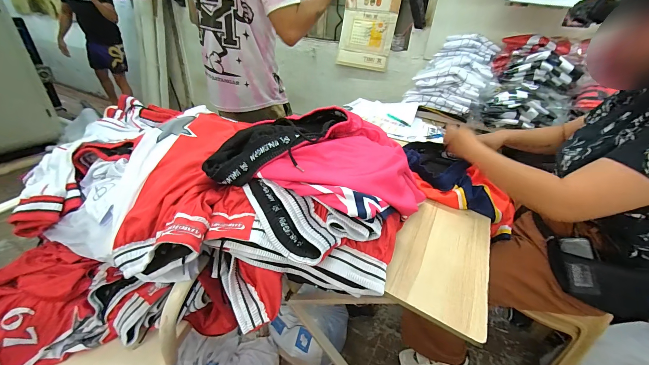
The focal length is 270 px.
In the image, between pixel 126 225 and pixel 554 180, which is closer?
pixel 126 225

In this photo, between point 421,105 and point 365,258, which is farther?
point 421,105

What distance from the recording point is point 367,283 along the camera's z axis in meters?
0.464

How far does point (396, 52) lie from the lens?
5.645 ft

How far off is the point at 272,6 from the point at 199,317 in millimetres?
913

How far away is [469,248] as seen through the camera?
2.050 feet

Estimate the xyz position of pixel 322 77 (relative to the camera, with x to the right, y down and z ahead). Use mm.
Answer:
(-11, -760, 1977)

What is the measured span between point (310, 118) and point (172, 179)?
283 millimetres

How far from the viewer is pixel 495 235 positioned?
80.3cm

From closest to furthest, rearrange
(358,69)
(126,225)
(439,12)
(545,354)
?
1. (126,225)
2. (545,354)
3. (439,12)
4. (358,69)

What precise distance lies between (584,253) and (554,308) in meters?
0.158

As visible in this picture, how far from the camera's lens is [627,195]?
485mm

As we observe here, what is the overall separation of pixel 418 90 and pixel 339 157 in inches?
36.17

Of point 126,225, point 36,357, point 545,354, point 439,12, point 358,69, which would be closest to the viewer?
point 126,225

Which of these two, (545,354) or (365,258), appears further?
(545,354)

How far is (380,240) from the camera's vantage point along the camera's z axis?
469 mm

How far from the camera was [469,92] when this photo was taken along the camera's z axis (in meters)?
1.130

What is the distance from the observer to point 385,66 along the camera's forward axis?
178.0 centimetres

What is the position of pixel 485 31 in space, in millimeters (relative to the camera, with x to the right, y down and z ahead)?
(844, -792, 1430)

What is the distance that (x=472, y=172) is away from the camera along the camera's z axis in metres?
0.803

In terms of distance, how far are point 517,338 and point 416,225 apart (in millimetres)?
890

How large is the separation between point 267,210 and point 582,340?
37.71 inches

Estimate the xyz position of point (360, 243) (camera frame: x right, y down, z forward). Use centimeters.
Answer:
(6.2, 10.5, 47.0)
